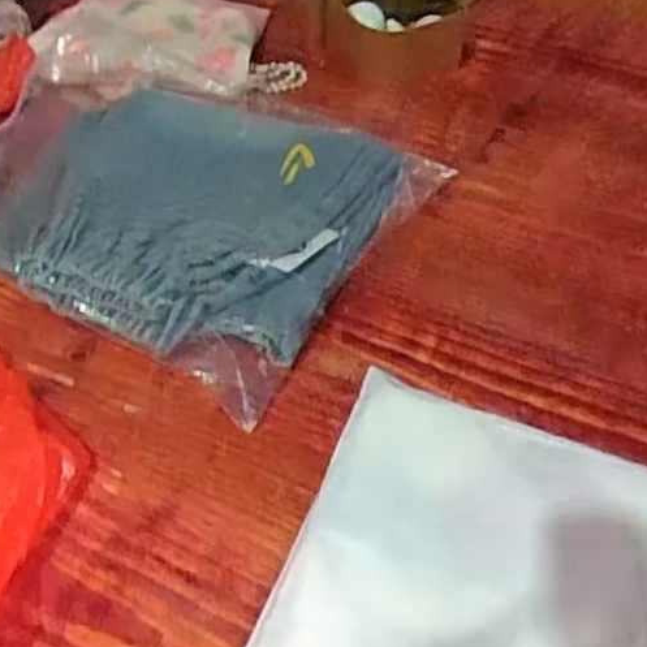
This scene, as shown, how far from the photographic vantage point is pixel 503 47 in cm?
76.7

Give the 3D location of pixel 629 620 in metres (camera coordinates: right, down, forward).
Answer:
(0.159, 0.154, 0.435)

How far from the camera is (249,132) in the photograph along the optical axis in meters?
0.683

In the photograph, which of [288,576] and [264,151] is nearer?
[288,576]

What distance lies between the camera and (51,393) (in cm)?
54.1

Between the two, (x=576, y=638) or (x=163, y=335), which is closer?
(x=576, y=638)

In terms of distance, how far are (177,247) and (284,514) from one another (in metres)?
0.194

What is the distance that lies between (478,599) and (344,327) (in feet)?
0.677

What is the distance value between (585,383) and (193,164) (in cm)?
33.4

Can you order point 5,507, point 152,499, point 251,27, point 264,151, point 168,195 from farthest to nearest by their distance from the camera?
point 251,27 → point 264,151 → point 168,195 → point 152,499 → point 5,507

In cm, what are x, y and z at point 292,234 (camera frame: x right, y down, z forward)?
(-2.2, -6.3, 58.1)

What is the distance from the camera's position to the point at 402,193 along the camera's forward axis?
639 millimetres

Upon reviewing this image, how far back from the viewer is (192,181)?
0.621 meters

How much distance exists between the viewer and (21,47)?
2.458 ft

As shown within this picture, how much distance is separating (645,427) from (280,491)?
235 millimetres

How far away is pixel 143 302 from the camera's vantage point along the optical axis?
20.82 inches

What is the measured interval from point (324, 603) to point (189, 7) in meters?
0.567

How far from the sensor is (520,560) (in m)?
0.453

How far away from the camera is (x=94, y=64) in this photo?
0.736 m

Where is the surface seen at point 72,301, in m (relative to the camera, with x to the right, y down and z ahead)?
(-0.168, -0.015, 0.544)

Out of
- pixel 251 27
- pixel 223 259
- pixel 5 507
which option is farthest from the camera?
pixel 251 27

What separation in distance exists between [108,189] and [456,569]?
1.181ft

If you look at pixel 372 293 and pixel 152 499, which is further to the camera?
pixel 372 293
